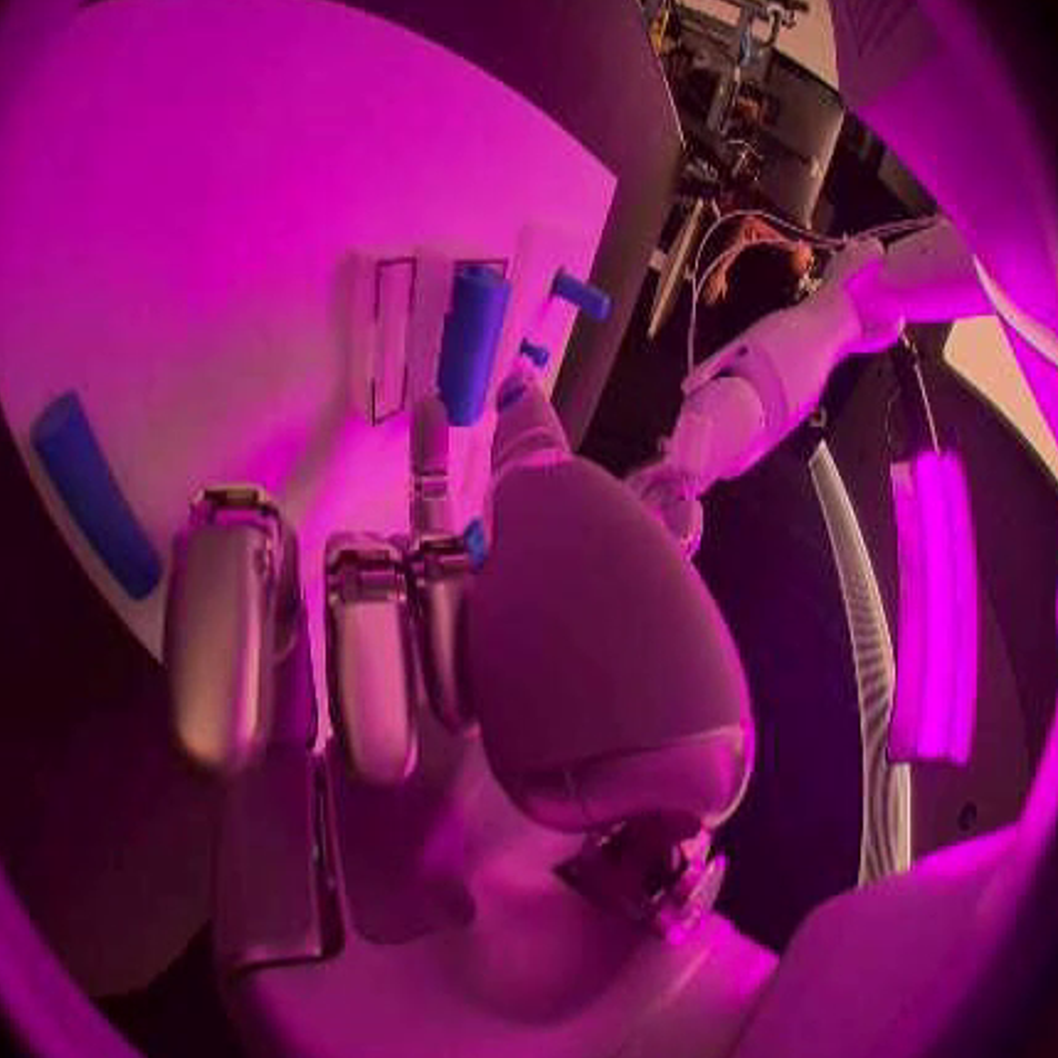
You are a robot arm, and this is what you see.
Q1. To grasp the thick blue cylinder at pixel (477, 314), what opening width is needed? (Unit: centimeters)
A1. 2.4 cm

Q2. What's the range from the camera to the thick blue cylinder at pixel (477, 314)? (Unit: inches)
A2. 5.1 in

